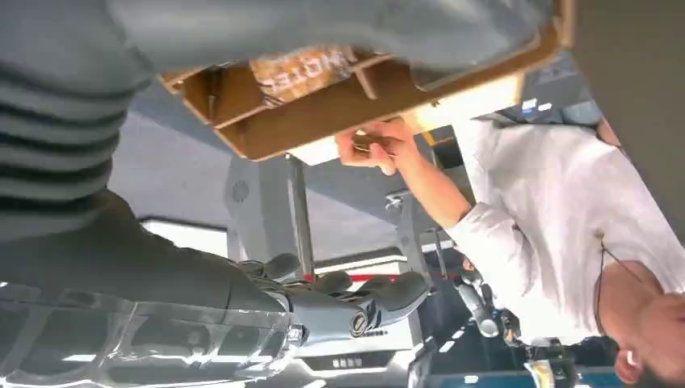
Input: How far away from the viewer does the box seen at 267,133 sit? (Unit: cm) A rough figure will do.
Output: About 24 cm
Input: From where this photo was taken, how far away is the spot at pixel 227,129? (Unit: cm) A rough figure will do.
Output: About 24 cm
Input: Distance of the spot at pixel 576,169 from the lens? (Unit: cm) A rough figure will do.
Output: About 75 cm
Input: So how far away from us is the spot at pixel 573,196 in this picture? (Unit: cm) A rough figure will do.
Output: About 76 cm
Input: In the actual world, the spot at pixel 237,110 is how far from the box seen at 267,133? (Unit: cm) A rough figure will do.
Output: About 3 cm
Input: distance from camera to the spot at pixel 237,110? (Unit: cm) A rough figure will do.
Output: About 22 cm
